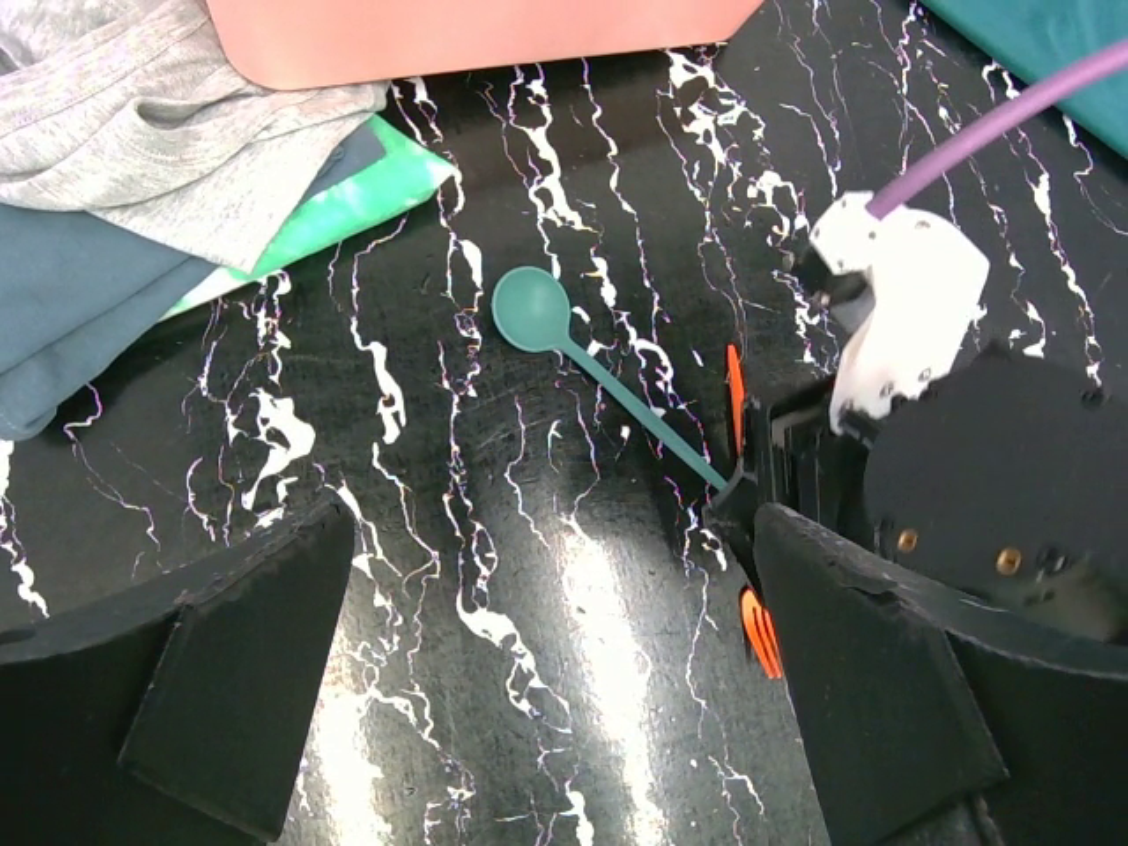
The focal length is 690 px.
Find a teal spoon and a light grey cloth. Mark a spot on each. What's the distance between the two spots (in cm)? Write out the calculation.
Teal spoon: pixel (531, 298), depth ≈ 35.5 cm
Light grey cloth: pixel (131, 124), depth ≈ 27.0 cm
Difference across the image ≈ 16.4 cm
Depth difference = 35.5 − 27.0 = 8.5 cm
Total distance = √(difference across the image² + depth difference²) = √(16.4² + 8.5²) = 18.5 cm
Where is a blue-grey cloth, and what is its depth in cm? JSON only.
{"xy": [89, 286], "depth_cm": 29.3}
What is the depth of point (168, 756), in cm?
7.8
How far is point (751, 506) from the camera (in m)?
0.301
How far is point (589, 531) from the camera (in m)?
0.359
